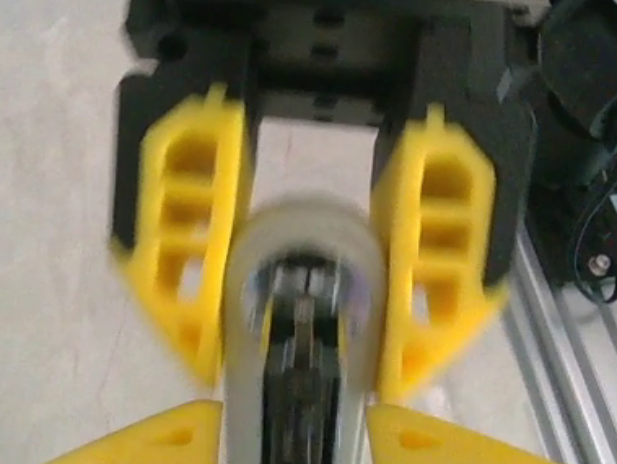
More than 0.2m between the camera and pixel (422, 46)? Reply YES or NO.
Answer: NO
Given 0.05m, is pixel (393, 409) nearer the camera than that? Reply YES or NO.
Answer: NO
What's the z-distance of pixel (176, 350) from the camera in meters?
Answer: 0.135m
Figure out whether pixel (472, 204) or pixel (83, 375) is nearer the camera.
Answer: Pixel (472, 204)
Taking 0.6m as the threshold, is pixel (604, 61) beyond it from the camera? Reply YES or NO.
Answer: NO
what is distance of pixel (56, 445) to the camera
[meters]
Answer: 0.332m
